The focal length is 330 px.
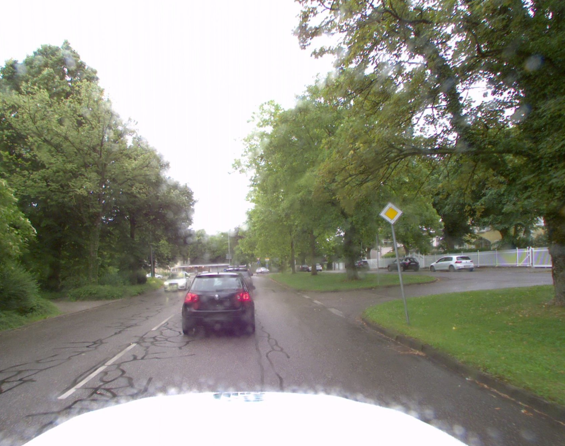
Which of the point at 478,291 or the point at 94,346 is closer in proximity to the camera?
the point at 94,346

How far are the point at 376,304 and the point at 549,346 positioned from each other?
560cm

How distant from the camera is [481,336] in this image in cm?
643

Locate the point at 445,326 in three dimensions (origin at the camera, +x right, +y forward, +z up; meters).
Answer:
(3.53, 7.58, -2.30)

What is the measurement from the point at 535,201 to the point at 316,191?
499 centimetres

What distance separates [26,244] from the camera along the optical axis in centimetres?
972

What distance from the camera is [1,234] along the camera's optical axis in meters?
7.79

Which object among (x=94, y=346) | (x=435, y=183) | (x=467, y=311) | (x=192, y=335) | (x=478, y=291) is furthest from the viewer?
(x=435, y=183)

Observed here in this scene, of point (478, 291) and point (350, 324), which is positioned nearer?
point (350, 324)

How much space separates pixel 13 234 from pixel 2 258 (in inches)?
37.3

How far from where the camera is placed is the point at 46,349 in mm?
5768

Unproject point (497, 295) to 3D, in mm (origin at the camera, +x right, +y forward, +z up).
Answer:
(6919, 11653, -2430)

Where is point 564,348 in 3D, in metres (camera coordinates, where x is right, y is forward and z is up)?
(4.38, 5.64, -1.99)

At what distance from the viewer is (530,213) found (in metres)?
8.45

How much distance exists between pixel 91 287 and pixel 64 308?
15.1 ft

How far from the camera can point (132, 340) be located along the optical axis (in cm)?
645

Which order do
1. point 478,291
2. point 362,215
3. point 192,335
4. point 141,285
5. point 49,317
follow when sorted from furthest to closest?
point 141,285
point 362,215
point 478,291
point 49,317
point 192,335

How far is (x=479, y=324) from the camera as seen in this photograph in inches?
298

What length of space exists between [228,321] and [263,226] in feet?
105

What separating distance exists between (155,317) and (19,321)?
4.44 meters

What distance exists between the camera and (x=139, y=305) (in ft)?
47.3

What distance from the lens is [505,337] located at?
6.38 m

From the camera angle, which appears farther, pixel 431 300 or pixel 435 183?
pixel 435 183
